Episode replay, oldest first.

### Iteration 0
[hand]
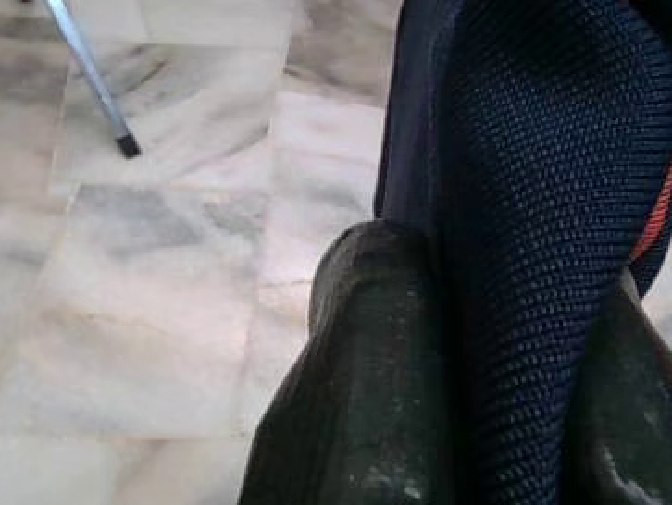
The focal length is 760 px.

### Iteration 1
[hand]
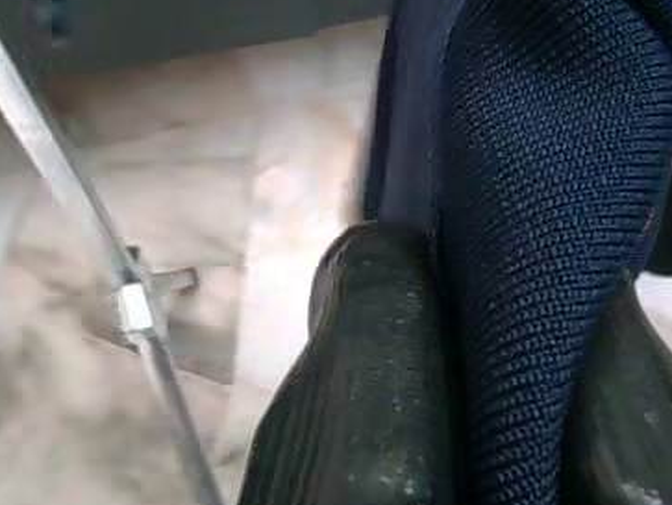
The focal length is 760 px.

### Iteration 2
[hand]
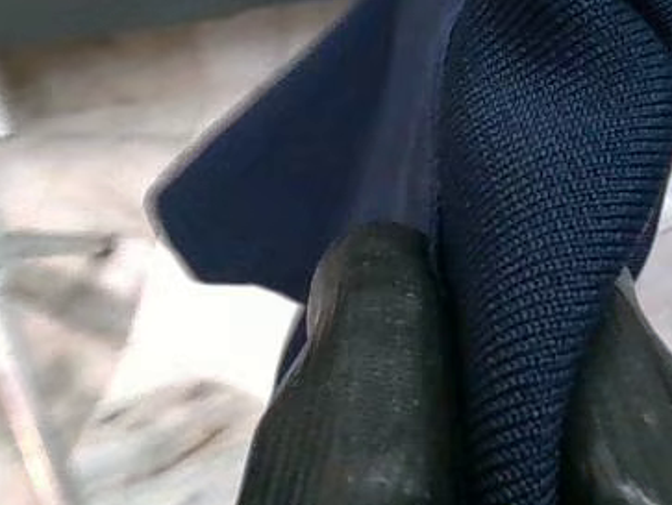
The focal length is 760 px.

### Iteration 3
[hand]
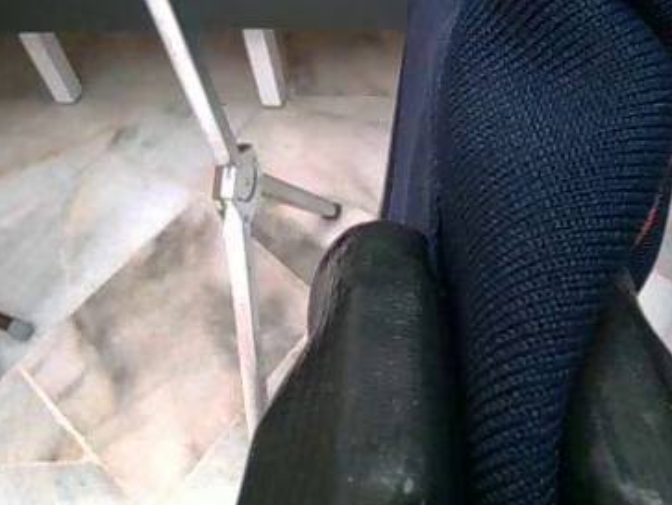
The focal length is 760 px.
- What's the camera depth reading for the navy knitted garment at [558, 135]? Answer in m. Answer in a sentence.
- From the lens, the navy knitted garment at [558, 135] is about 0.064 meters away.
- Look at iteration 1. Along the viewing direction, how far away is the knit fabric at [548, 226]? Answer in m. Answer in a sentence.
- The knit fabric at [548, 226] is at a depth of 0.062 meters.
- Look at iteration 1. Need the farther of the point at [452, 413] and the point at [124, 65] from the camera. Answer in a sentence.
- Comparing the point at [452, 413] with the point at [124, 65], the object at greater depth is the point at [124, 65].
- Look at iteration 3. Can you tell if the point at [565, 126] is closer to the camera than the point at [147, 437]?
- yes
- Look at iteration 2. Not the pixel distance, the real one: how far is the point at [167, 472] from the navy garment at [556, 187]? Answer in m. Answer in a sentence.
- distance from the point at [167, 472] to the navy garment at [556, 187] is roughly 0.800 meters
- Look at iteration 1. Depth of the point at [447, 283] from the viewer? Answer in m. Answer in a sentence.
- The point at [447, 283] is at a depth of 0.071 meters.
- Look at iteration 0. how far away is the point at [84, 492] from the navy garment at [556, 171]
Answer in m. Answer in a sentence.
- Taking depth into account, the navy garment at [556, 171] and the point at [84, 492] are 0.829 meters apart.
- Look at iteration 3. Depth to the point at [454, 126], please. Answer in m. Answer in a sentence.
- The distance from the camera to the point at [454, 126] is 0.071 meters.
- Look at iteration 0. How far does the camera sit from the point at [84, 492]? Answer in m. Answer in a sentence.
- The point at [84, 492] is at a depth of 0.803 meters.
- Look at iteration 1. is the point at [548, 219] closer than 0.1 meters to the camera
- yes
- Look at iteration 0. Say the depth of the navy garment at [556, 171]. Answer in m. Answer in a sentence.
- Looking through the camera, the navy garment at [556, 171] is about 0.061 meters away.
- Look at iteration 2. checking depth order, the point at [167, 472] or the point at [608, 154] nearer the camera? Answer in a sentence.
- The nearer to the camera, of the point at [167, 472] and the point at [608, 154], is the point at [608, 154].
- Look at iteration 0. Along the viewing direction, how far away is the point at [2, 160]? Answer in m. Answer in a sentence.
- The camera's distance to the point at [2, 160] comes out to 1.051 meters.
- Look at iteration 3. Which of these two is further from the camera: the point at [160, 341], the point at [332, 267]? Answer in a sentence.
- Of the point at [160, 341] and the point at [332, 267], the one with the larger depth is the point at [160, 341].
